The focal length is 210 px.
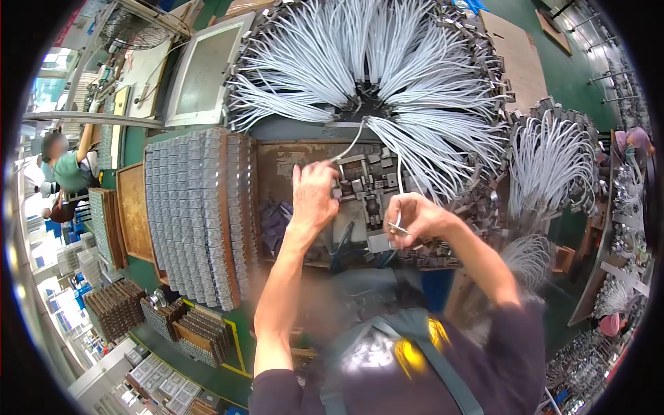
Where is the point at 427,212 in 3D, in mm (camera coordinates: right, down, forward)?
(147, 12, 326)

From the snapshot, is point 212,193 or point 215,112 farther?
point 215,112

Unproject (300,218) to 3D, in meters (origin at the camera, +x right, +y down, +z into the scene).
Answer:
(-0.064, 0.024, 0.374)

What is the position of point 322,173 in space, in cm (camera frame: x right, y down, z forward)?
(-2.6, -6.0, 39.9)

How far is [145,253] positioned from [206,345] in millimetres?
1212

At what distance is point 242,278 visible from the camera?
21.83 inches

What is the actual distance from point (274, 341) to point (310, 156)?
1.662 feet

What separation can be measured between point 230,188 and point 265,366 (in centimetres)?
43.0

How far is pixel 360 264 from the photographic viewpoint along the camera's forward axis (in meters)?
0.641

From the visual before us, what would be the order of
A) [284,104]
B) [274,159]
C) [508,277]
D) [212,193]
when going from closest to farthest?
[508,277], [212,193], [284,104], [274,159]

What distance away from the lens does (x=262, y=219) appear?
0.645m

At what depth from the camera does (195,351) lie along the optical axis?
1.416 m

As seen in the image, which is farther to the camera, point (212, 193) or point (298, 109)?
point (298, 109)

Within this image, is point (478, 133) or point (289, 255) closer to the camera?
point (289, 255)

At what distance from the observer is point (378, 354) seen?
0.865 feet

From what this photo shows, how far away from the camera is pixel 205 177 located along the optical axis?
42.9 cm

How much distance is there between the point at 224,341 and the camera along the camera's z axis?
5.228ft

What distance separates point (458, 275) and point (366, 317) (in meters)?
0.576

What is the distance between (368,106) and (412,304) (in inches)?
22.83

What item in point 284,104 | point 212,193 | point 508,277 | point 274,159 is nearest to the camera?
point 508,277

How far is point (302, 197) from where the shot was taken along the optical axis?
0.384 meters

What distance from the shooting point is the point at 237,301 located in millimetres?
526

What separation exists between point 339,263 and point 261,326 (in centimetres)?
31.6
